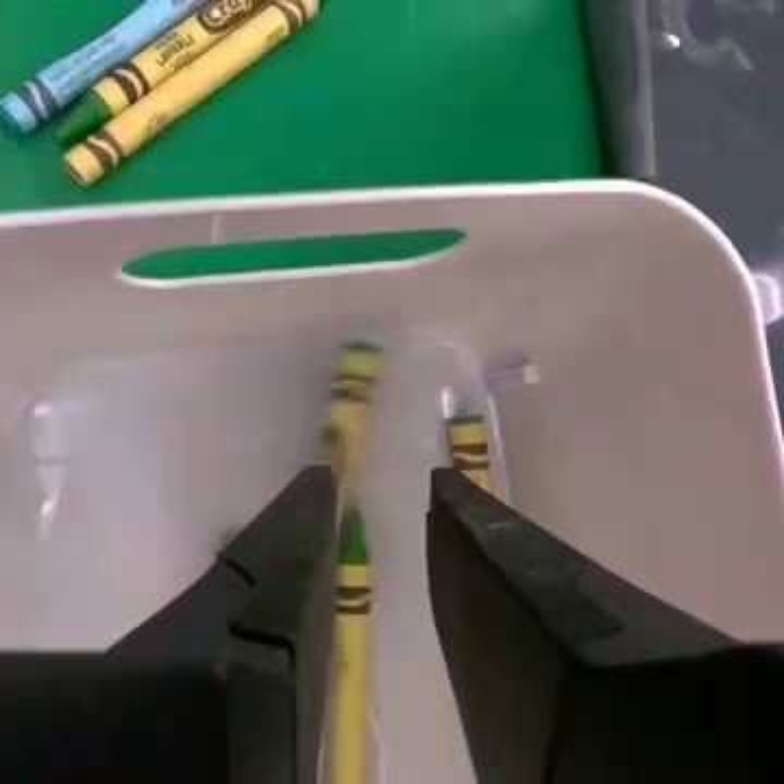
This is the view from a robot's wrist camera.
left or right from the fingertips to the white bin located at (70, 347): Left.
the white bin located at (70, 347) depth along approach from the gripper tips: 0.047 metres.
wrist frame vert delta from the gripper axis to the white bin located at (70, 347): Up: 0.011 metres.
